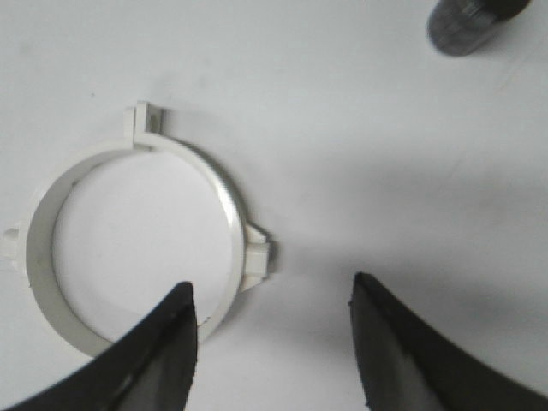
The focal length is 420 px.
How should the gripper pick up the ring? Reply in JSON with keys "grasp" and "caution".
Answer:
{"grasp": "Pinch the rim or one of the protruding tabs", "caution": "Grip gently so the thin band doesn't bend"}
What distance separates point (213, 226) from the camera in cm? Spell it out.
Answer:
Twenty-three centimetres.
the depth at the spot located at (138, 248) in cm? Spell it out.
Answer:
Twenty-three centimetres.
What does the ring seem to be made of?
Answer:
White or light grey plastic
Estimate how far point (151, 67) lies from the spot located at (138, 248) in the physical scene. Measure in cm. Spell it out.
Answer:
Ten centimetres.
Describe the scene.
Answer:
A pale ring with small blocky tabs lies on a plain, light grey surface. Two dark gripper fingers reach in from the bottom edge, one overlapping part of the ring. A dark, blurry object is partly visible at the top right.
